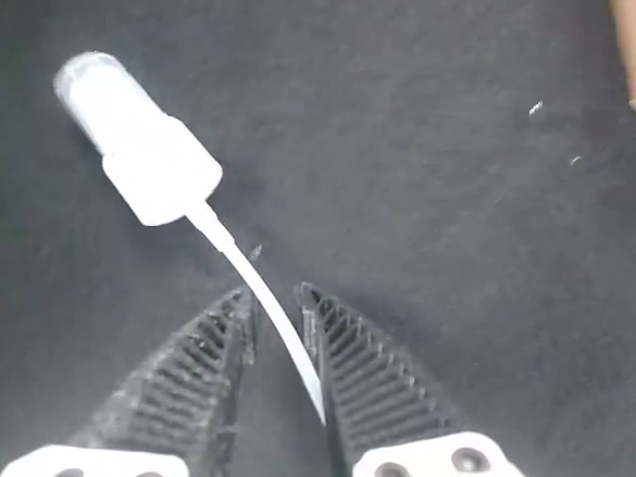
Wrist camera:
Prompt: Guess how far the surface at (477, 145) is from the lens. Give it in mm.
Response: 153 mm

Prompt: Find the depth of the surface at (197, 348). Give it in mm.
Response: 105 mm

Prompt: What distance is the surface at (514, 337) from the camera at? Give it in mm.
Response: 157 mm

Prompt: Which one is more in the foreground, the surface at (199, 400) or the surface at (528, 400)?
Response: The surface at (199, 400)

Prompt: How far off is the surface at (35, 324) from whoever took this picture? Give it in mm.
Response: 149 mm

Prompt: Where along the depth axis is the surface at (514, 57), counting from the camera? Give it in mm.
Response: 152 mm

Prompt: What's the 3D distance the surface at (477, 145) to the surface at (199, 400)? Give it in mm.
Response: 111 mm

